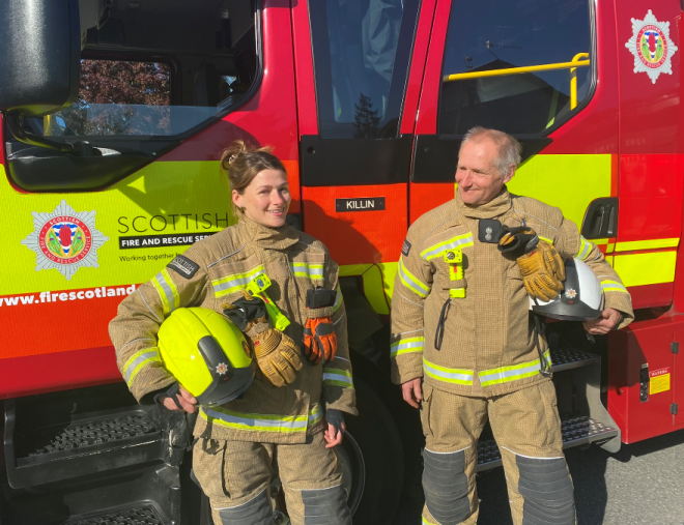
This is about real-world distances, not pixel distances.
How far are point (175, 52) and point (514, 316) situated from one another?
1.87 meters

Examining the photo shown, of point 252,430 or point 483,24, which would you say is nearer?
point 252,430

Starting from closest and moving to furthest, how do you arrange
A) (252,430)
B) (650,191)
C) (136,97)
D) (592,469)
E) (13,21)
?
(13,21) → (252,430) → (136,97) → (650,191) → (592,469)

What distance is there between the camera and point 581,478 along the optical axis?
322cm

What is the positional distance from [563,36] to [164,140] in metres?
1.76

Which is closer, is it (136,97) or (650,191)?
(136,97)

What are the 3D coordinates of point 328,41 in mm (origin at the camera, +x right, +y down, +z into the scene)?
(-49, -775, 2145)

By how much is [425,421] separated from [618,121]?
5.07 feet

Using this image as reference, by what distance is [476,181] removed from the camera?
204 cm

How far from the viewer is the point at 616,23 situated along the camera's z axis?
2648 mm

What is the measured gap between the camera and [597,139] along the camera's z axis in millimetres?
2615

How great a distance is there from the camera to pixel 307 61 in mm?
2113

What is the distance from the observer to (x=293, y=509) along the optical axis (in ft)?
6.39

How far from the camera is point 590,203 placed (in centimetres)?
264

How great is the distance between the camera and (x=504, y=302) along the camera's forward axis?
2086 mm

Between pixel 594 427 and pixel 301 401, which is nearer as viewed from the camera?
pixel 301 401

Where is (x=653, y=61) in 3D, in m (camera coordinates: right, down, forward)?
(1.39, -0.90, 2.73)

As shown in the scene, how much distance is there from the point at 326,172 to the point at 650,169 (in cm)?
159

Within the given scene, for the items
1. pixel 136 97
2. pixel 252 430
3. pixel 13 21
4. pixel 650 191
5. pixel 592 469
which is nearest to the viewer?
pixel 13 21

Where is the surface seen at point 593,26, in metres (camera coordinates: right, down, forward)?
(1.08, -1.02, 2.63)

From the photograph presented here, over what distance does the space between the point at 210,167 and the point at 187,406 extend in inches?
30.9

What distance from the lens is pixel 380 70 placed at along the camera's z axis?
2.23 m

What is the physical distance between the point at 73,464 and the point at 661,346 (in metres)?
2.66
